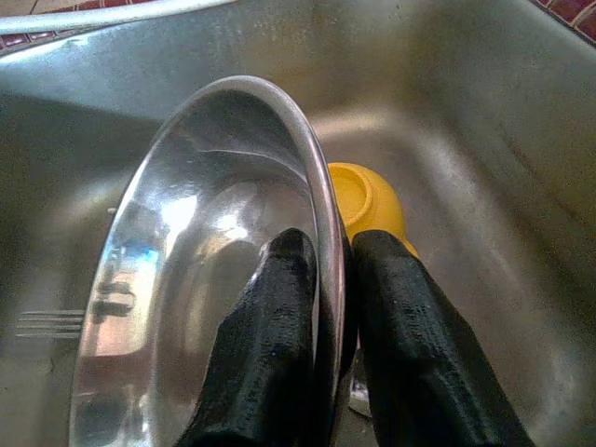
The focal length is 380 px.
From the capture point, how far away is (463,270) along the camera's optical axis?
26.8cm

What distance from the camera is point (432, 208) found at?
11.81 inches

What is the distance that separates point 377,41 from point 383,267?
26.0cm

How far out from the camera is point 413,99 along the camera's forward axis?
0.992 feet

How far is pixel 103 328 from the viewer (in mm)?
187

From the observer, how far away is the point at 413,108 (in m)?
0.31

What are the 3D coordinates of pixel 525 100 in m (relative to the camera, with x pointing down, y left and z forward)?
(-0.066, -0.124, 0.205)

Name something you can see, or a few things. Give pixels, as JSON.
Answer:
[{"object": "yellow cup", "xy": [368, 200]}]

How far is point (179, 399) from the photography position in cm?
16.5

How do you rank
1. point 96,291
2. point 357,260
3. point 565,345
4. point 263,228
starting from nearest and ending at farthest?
1. point 357,260
2. point 263,228
3. point 96,291
4. point 565,345

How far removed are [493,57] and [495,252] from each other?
12.5cm

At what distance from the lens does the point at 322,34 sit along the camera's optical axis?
0.28 meters

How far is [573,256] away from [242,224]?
0.18m

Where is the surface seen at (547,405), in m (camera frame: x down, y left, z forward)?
(0.104, -0.138, 0.208)

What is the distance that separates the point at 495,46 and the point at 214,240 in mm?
195

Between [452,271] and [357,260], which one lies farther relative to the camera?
[452,271]

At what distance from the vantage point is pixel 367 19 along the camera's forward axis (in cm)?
27.4

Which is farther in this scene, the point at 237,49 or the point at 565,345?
the point at 237,49
